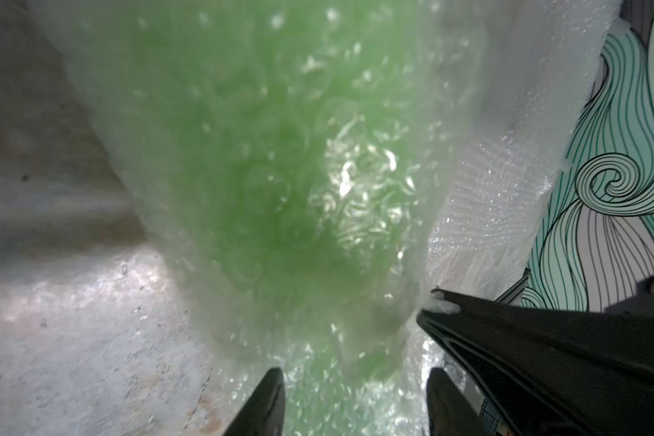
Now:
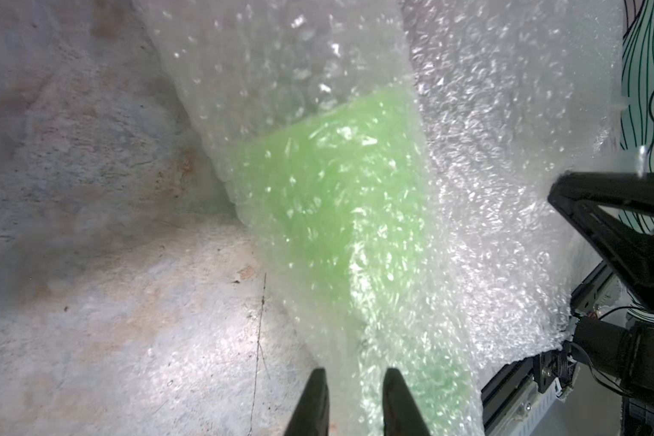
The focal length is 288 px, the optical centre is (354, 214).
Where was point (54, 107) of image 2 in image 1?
out of view
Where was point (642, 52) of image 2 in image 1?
[586, 130]
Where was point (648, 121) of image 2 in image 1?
[571, 187]
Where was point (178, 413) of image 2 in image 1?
[132, 349]
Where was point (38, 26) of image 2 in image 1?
out of view
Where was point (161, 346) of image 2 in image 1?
[137, 263]
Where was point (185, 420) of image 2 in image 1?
[139, 358]
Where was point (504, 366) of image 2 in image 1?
hidden
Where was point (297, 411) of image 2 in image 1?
on the gripper
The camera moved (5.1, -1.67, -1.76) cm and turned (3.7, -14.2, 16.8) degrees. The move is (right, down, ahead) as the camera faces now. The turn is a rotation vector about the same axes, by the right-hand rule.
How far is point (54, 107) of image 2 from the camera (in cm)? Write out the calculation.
Match in image 1: out of view, so can't triangulate
Depth by eye ≈ 11.6 cm
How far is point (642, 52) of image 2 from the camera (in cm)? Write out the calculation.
Match in image 1: (586, 130)
Lens distortion: small, but non-square pixels can throw off triangulation
Depth by eye ≈ 50.7 cm
